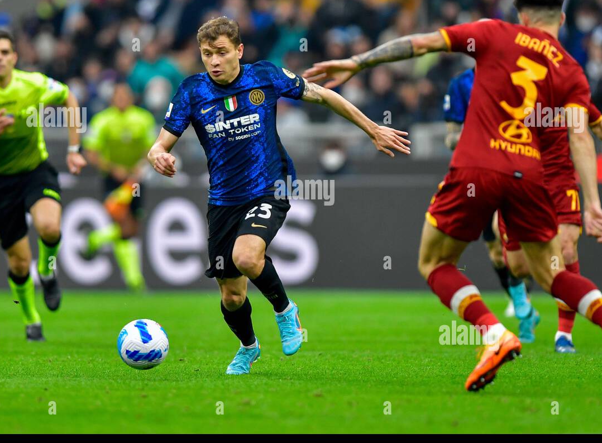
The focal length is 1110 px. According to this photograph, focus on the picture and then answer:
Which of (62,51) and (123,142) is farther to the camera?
(62,51)

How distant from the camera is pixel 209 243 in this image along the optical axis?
8.02 meters

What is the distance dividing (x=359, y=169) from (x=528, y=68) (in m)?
10.8

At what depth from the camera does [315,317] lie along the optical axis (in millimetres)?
13286

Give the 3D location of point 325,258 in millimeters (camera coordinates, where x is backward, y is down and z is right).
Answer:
(-16564, 551, 372)

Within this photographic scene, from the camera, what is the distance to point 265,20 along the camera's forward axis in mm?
20268

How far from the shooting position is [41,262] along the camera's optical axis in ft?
36.8

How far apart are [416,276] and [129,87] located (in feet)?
19.5

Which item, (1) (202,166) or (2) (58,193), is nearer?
(2) (58,193)

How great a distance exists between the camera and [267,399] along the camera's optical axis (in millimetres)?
6689

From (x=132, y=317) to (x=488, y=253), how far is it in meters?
5.30

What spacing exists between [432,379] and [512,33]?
244 cm

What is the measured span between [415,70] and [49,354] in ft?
37.4

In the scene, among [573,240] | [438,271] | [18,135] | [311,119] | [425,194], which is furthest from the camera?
[311,119]

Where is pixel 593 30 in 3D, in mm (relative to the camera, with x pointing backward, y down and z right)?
(-17739, -3062, 4696)

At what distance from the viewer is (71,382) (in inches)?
299

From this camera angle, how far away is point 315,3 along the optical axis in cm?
2062

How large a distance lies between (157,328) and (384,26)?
12337 millimetres

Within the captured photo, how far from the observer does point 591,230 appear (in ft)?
22.2

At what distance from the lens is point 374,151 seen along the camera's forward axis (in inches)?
702

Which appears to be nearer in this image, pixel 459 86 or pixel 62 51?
pixel 459 86

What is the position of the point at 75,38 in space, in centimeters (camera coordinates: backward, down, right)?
(-2156, -356, -438)

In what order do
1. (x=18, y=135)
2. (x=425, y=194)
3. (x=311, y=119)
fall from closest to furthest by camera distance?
(x=18, y=135) < (x=425, y=194) < (x=311, y=119)
